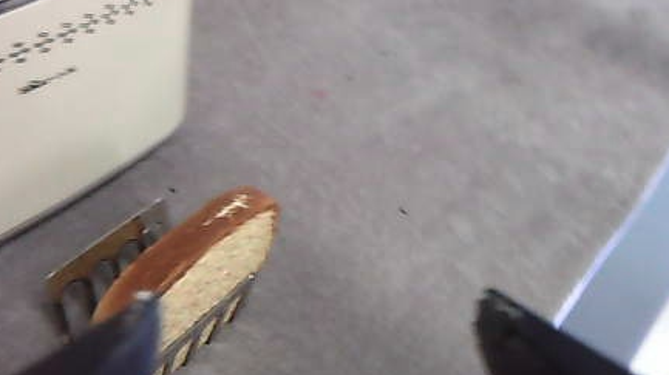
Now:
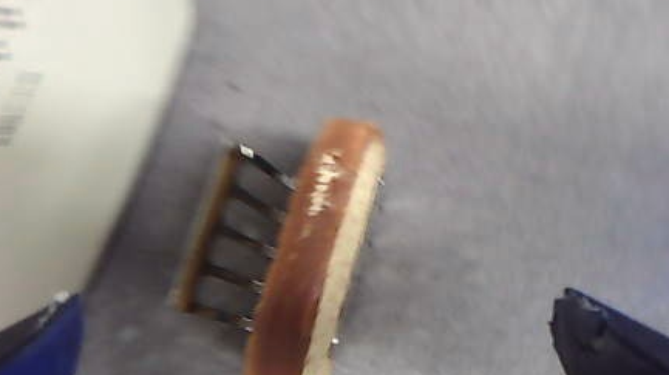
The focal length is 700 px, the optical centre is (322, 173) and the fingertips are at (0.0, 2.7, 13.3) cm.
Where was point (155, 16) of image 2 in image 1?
[156, 105]
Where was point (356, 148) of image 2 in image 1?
[263, 209]
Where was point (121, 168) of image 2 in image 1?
[58, 189]
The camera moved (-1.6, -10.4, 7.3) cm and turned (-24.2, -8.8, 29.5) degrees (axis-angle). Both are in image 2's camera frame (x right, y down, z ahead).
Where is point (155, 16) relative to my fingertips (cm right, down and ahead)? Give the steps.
Same point in image 1: (156, 105)
Lens distortion: small
Corrected for the turn = (156, 105) rotated by (24.2, 8.8, -29.5) degrees = (159, -128)
Parallax in y = -128 - 16 = -144 px
Pixels from centre = -128 - 173 = -301 px
Depth = (focal length * move down - pixels from centre * move ahead) / parallax = (700 * (-10.4) - (-301) * 7.3) / (-144) = (-7280 - (-2197.3)) / (-144) = -5082.7 / (-144) = 35.3 cm
Right of the camera = (x - centre x) * depth / focal length = (155 - 322) * 35.3 / 700 = -8.4 cm
Down from the camera = (y - centre y) * depth / focal length = (16 - 173) * 35.3 / 700 = -7.9 cm
From the fingertips = (right, down, depth) - fingertips = (-8.4, -7.9, 35.3) - (0.0, 2.7, 13.3) = (-8.4, -10.6, 22.0) cm
If I closed now, would that point be between the fingertips? no
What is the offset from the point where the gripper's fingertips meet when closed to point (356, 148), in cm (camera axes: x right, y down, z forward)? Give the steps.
Same point in image 1: (263, 209)
Lens distortion: small
Corrected for the turn = (263, 209) rotated by (24.2, 8.8, -29.5) degrees = (315, -87)
Parallax in y = -87 - 148 = -235 px
Pixels from centre = -87 - 173 = -260 px
Depth = (focal length * move down - pixels from centre * move ahead) / parallax = (700 * (-10.4) - (-260) * 7.3) / (-235) = (-7280 - (-1898)) / (-235) = -5382 / (-235) = 22.9 cm
Right of the camera = (x - centre x) * depth / focal length = (356 - 322) * 22.9 / 700 = 1.1 cm
Down from the camera = (y - centre y) * depth / focal length = (148 - 173) * 22.9 / 700 = -0.8 cm
From the fingertips = (right, down, depth) - fingertips = (1.1, -0.8, 22.9) - (0.0, 2.7, 13.3) = (1.1, -3.5, 9.6) cm
If I closed now, would that point be between the fingertips? no
